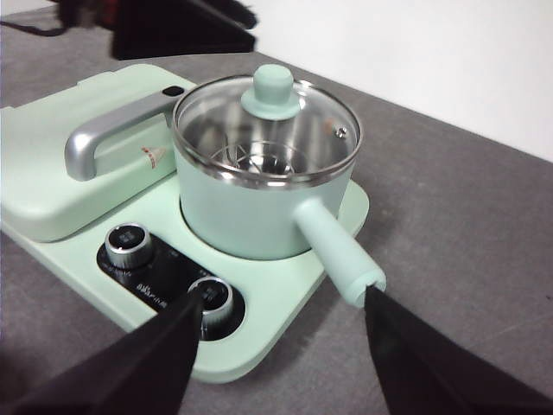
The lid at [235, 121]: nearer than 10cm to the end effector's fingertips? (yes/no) no
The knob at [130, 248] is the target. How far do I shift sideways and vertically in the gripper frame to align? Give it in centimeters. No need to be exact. 12cm to the left, 7cm down
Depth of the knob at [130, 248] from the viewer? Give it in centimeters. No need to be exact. 30cm
